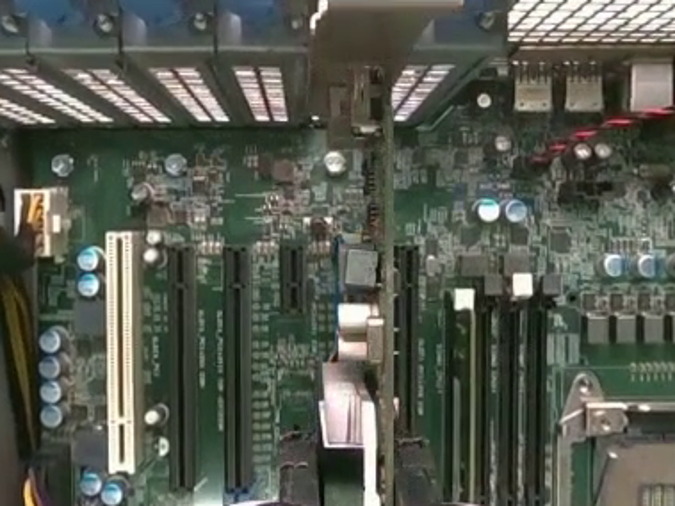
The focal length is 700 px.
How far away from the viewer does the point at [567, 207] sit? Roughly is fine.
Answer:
0.26 m
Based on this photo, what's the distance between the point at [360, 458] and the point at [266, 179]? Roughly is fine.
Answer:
0.14 m
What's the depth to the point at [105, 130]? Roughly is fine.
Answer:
0.25 m
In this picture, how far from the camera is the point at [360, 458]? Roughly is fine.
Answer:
0.14 m
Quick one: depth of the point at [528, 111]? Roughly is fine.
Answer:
0.25 m
